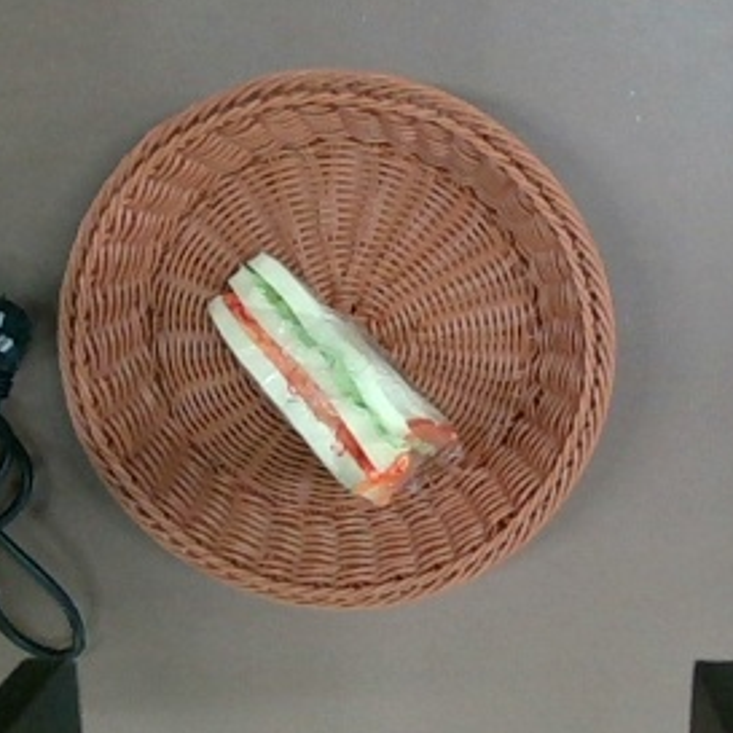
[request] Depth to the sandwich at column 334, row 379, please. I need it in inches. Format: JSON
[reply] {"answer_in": 20.1}
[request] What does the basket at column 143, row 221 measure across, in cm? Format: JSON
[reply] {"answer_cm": 29.0}
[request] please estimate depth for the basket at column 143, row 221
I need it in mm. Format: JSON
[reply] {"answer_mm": 547}
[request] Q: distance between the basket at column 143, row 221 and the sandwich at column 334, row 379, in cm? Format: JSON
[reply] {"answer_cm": 13.9}
